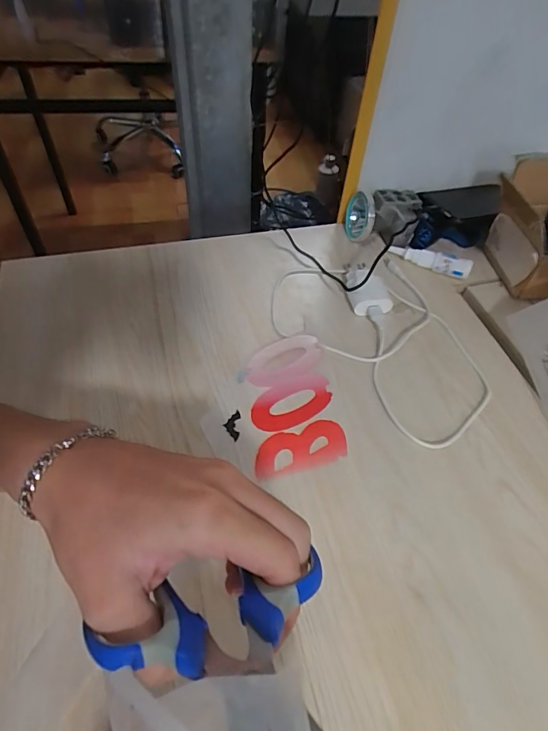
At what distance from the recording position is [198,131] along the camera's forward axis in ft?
1.928

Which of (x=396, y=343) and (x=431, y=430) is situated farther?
(x=396, y=343)

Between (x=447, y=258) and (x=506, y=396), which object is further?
(x=447, y=258)

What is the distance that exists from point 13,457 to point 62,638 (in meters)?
0.131

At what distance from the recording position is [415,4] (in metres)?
0.406

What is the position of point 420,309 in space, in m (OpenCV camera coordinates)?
(0.166, -0.064, 0.486)

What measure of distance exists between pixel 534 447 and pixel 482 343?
12.6cm

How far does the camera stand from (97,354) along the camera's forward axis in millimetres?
428

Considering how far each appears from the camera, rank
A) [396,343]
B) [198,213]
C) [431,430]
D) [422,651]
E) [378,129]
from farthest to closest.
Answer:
[198,213] > [378,129] > [396,343] > [431,430] > [422,651]

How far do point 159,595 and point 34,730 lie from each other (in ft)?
0.488

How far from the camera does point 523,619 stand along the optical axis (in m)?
0.301

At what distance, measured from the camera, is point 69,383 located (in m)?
0.399

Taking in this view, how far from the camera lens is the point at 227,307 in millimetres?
469

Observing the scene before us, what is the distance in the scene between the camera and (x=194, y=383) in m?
0.403

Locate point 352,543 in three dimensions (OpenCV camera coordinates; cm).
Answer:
(5.9, 13.4, 32.4)

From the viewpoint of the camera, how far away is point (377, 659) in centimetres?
28.3

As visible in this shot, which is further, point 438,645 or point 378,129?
point 378,129

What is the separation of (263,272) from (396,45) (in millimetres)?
260

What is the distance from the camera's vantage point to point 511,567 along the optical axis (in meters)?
0.321

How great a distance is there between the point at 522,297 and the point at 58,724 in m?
0.570

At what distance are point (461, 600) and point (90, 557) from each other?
0.259m

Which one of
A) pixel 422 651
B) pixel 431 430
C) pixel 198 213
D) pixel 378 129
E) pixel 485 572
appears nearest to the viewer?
pixel 422 651

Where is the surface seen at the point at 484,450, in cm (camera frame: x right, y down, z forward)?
(18.6, 7.5, 37.8)
